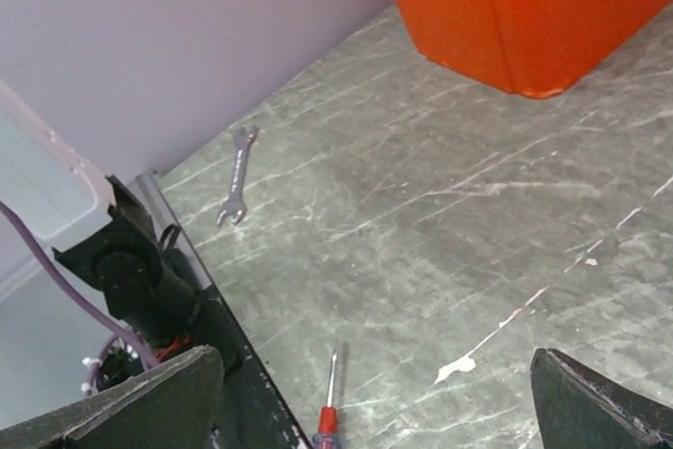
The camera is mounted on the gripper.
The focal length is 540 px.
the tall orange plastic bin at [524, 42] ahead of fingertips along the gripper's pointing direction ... 0.41 meters
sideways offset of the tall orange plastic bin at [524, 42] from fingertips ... right 0.12 meters
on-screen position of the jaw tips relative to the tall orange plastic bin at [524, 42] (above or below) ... below
